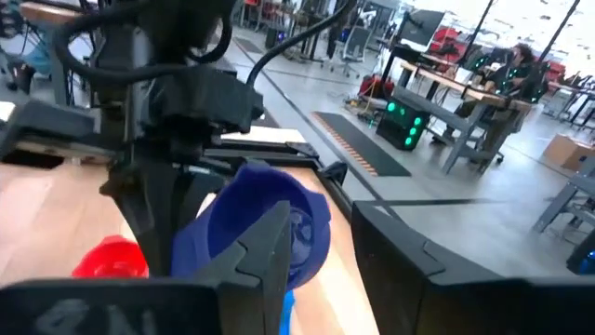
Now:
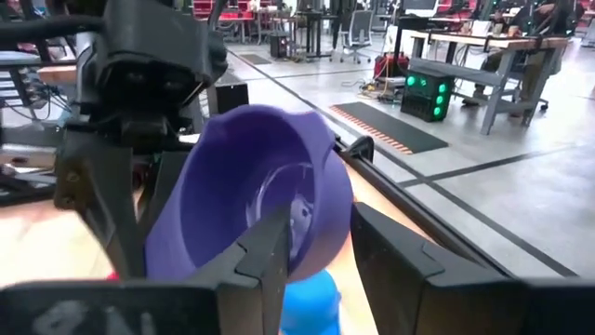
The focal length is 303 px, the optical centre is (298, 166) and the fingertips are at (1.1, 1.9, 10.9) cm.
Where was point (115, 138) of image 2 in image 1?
[160, 151]
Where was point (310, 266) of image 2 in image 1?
[304, 277]
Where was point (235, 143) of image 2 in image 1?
[256, 185]
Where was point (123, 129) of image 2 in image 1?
[171, 150]
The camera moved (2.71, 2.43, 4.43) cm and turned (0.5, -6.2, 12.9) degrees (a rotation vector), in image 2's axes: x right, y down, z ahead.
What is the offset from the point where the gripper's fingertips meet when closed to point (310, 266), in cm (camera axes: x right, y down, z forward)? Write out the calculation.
Match in image 1: (304, 277)
Lens distortion: small
Corrected for the turn = (304, 277) rotated by (-0.5, 6.2, -12.9) degrees = (362, 273)
Shift in x = 362 − 310 = 52 px
Pixels from centre = 362 − 298 = 64 px
Depth = (focal length × move right − pixels from centre × move ahead) ÷ shift = (303 × 2.71 − 64 × 4.43) ÷ 52 = (821.13 − 283.52) ÷ 52 = 537.61 ÷ 52 = 10.3 cm
Right of the camera = (x − centre x) × depth ÷ focal length = (310 − 298) × 10.3 ÷ 303 = 0.4 cm
Down from the camera = (y − centre y) × depth ÷ focal length = (266 − 166) × 10.3 ÷ 303 = 3.4 cm
Offset = (right, down, depth) − fingertips = (0.4, 3.4, 10.3) − (1.1, 1.9, 10.9) = (-0.7, 1.5, -0.6) cm
Would closing now pinch that exact spot? maybe
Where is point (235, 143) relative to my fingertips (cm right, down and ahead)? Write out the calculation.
Match in image 1: (256, 185)
Lens distortion: small
Corrected for the turn = (256, 185) rotated by (-0.5, 6.2, -12.9) degrees = (294, 193)
Shift in x = 294 − 235 = 59 px
Pixels from centre = 294 − 298 = -4 px
Depth = (focal length × move right − pixels from centre × move ahead) ÷ shift = (303 × 2.71 − (-4) × 4.43) ÷ 59 = (821.13 − (-17.72)) ÷ 59 = 838.85 ÷ 59 = 14.2 cm
Right of the camera = (x − centre x) × depth ÷ focal length = (235 − 298) × 14.2 ÷ 303 = -3.0 cm
Down from the camera = (y − centre y) × depth ÷ focal length = (143 − 166) × 14.2 ÷ 303 = -1.1 cm
Offset = (right, down, depth) − fingertips = (-3.0, -1.1, 14.2) − (1.1, 1.9, 10.9) = (-4.1, -3.0, 3.3) cm
Would closing now pinch that exact spot? no
